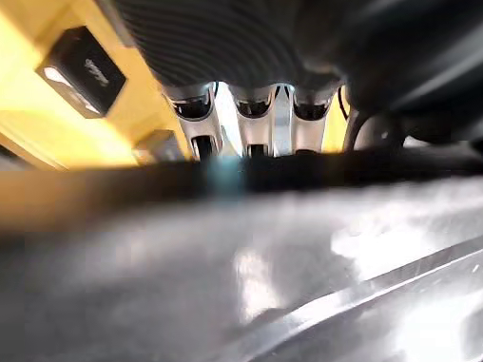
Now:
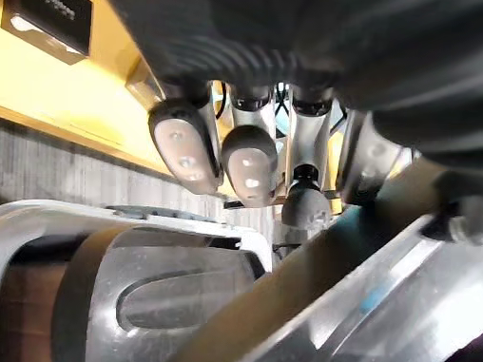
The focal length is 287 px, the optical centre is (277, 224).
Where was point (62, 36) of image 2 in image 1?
[86, 94]
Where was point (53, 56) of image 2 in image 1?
[72, 107]
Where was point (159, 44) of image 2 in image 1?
on the gripper
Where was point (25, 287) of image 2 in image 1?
out of view
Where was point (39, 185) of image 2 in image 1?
hidden
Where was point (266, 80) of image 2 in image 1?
on the gripper
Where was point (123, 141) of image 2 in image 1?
hidden
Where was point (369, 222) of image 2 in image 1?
moved
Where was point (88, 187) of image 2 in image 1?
hidden
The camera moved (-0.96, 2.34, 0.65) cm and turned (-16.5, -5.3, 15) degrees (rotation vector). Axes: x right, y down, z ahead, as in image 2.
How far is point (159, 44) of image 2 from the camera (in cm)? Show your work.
Match in image 1: it moves with the camera, so can't triangulate
Depth: about 6.2 cm
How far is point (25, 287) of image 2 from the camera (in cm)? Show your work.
Match in image 1: out of view, so can't triangulate
Depth: about 20.8 cm
